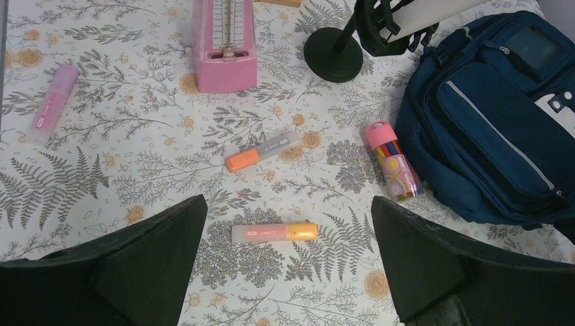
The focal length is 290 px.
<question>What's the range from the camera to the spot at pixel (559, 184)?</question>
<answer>451 mm</answer>
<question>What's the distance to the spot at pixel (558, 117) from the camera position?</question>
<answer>500 mm</answer>
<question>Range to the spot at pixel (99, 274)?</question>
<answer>69 mm</answer>
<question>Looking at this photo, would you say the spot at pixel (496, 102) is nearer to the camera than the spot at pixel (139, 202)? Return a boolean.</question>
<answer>false</answer>
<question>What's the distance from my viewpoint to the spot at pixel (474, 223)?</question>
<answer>494 mm</answer>
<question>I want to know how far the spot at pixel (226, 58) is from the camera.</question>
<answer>404 mm</answer>
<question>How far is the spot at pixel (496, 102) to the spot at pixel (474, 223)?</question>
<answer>212 mm</answer>
